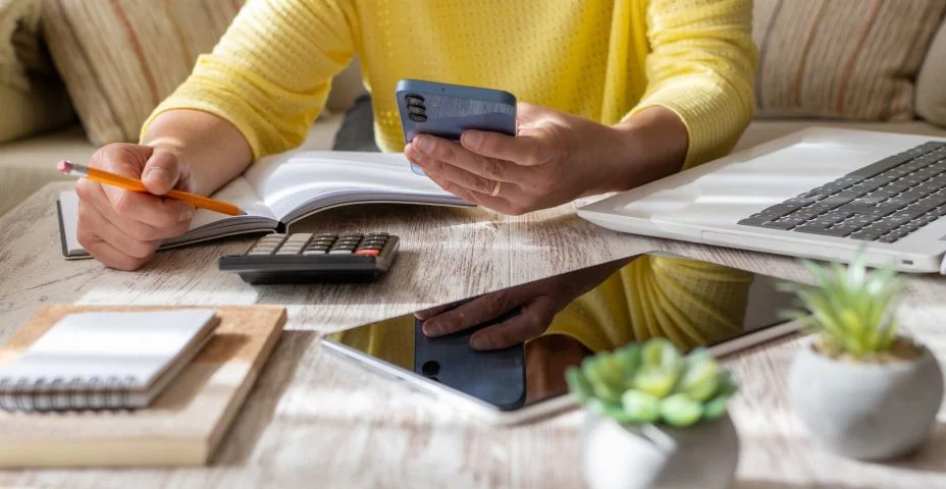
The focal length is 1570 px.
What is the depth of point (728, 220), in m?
0.956
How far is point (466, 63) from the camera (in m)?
1.387
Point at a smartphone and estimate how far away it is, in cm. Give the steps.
Position in the image: (452, 110)
Edge pixels: (398, 108), (515, 112)
Size in pixels = sqrt((515 - 398)^2 + (112 - 108)^2) = 117 px
Physical size ≈ 7.1 cm
Distance from the camera = focal length * physical size / size in pixels = 1570 * 7.1 / 117 = 95.3 cm
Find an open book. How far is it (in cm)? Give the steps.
Position in the image: (291, 194)
Edge pixels: (61, 230), (468, 203)
Size in pixels = sqrt((468 - 61)^2 + (230 - 203)^2) = 408 px
Physical size ≈ 27.8 cm
Distance from the camera = focal length * physical size / size in pixels = 1570 * 27.8 / 408 = 107.0 cm
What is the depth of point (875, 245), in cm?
89.0
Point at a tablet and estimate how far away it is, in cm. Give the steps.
Position in the image: (563, 330)
Edge pixels: (330, 350), (791, 293)
Size in pixels = sqrt((791 - 330)^2 + (350 - 293)^2) = 465 px
Physical size ≈ 24.2 cm
Distance from the camera = focal length * physical size / size in pixels = 1570 * 24.2 / 465 = 81.7 cm
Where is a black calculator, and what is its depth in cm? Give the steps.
Position in the image: (314, 259)
Edge pixels: (218, 263), (396, 253)
Size in pixels = sqrt((396 - 218)^2 + (263 - 253)^2) = 178 px
Physical size ≈ 10.3 cm
Distance from the camera = focal length * physical size / size in pixels = 1570 * 10.3 / 178 = 90.8 cm
